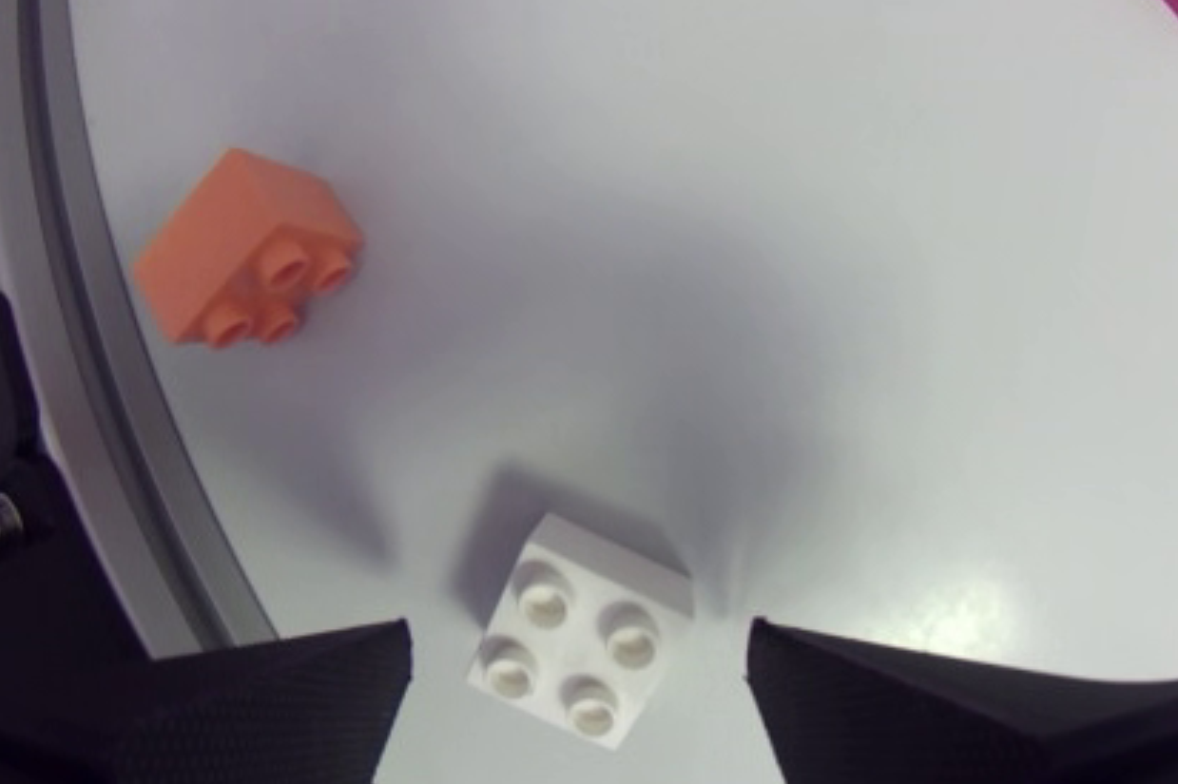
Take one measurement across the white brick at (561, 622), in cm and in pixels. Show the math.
Real size ~ 3.1 cm
Edge pixels: (504, 595), (666, 672)
Size in the image = sqrt((666 - 504)**2 + (672 - 595)**2) = 179 px
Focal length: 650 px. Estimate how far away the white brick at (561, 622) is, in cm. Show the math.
Depth = focal length * real size / size in the image = 650 * 3.1 / 179 = 11.3 cm
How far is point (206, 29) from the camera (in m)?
0.11
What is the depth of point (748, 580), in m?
0.12
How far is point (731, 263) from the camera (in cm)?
11.1
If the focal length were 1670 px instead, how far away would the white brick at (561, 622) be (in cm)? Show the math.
Depth = focal length * real size / size in the image = 1670 * 3.1 / 179 = 28.9 cm
